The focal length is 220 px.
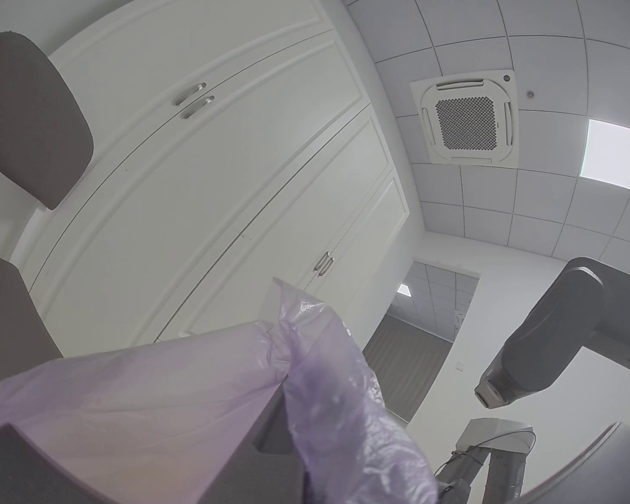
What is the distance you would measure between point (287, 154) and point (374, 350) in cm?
698.7

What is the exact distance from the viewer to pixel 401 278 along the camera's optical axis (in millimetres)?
2909

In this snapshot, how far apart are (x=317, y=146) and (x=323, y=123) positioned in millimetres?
102

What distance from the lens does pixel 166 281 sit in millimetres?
579

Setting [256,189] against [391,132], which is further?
[391,132]

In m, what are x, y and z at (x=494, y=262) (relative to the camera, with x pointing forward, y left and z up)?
(2.259, -2.196, -0.122)

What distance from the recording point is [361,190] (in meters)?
1.060

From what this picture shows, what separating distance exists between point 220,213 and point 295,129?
1.342 feet

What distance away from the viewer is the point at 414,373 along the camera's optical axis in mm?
5507

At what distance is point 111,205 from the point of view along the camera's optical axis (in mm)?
437

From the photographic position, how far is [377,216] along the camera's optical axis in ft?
3.950

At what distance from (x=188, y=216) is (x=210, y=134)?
0.251 metres

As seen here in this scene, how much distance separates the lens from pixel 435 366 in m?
5.290

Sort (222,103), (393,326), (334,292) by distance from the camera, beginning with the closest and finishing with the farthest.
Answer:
(222,103) < (334,292) < (393,326)

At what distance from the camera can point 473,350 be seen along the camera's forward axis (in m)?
1.883

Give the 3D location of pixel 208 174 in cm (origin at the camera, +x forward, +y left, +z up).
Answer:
(59.5, 31.4, 22.8)

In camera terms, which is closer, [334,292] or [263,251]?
[263,251]

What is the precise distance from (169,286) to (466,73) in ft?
7.551

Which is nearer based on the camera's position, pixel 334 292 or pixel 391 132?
pixel 334 292

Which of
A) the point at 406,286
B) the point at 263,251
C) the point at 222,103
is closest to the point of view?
the point at 222,103

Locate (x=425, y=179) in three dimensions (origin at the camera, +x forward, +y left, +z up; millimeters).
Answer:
(2449, -1331, 873)

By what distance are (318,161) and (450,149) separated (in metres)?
1.787

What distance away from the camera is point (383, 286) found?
2.630 m
